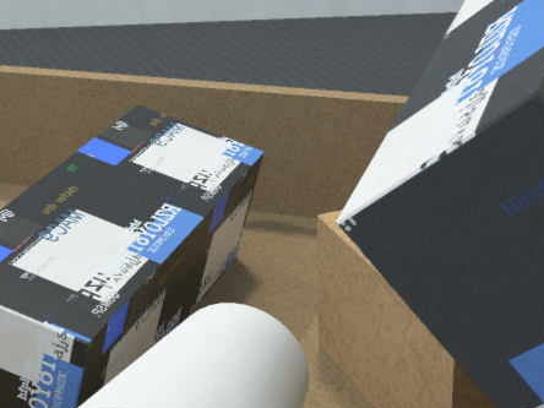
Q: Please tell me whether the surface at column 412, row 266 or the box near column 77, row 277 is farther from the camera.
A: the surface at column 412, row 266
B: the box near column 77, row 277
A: B
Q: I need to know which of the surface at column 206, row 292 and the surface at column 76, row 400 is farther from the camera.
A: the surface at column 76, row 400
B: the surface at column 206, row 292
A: B
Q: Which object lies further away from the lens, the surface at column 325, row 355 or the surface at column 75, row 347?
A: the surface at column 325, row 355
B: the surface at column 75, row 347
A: A
